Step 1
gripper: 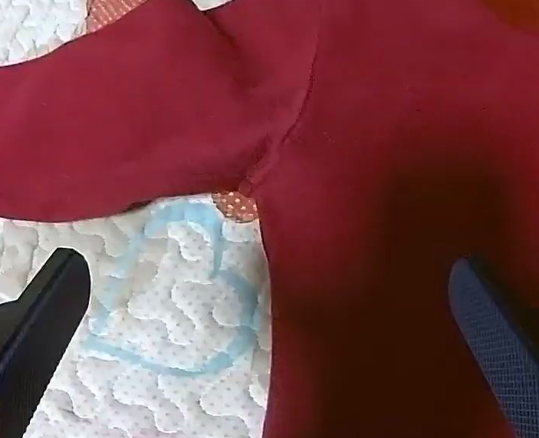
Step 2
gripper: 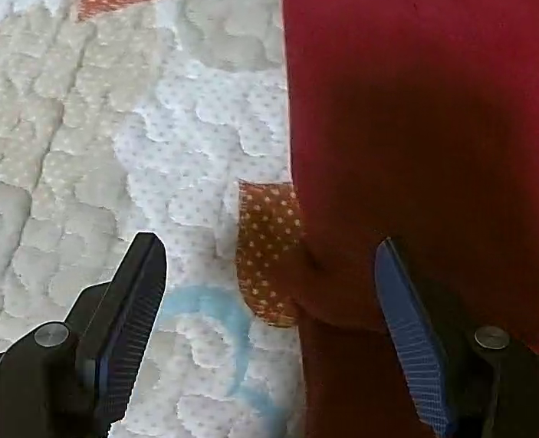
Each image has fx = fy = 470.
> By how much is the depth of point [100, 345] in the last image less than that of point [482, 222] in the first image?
13.9 centimetres
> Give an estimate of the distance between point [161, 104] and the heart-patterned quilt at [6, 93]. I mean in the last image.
8.6 centimetres
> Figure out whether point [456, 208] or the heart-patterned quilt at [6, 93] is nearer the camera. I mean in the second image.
Point [456, 208]
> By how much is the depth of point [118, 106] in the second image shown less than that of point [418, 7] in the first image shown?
6.5 centimetres
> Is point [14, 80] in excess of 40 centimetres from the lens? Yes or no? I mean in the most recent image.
No
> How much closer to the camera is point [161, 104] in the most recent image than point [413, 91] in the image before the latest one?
4.3 centimetres
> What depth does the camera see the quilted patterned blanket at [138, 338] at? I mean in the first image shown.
23.3 centimetres
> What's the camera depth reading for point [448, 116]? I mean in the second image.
18.9 centimetres
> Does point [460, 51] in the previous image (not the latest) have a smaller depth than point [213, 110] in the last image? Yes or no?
No
